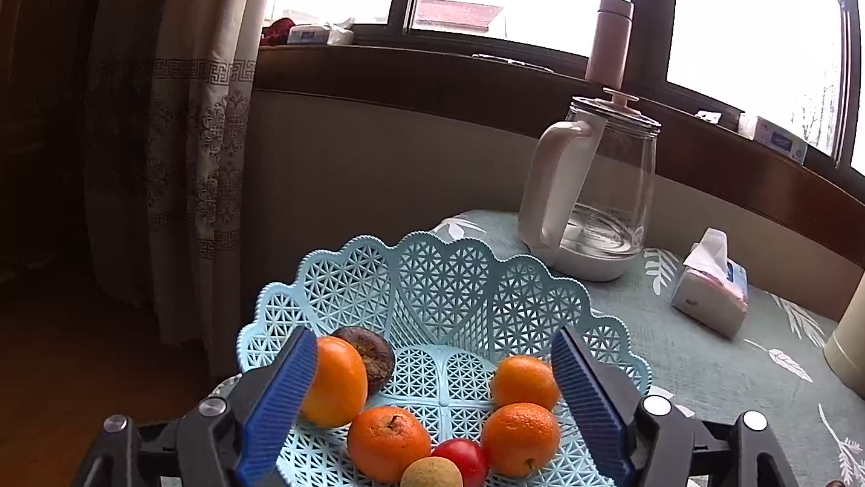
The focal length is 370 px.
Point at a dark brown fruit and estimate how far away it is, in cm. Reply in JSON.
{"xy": [373, 347], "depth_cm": 20.2}
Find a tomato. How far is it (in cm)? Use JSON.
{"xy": [466, 454], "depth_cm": 15.0}
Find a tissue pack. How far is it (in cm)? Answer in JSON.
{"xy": [712, 287], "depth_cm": 31.6}
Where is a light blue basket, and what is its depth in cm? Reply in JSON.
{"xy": [453, 309], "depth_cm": 26.4}
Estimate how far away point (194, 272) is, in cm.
81.4
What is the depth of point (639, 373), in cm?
17.5
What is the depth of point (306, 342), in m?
0.106
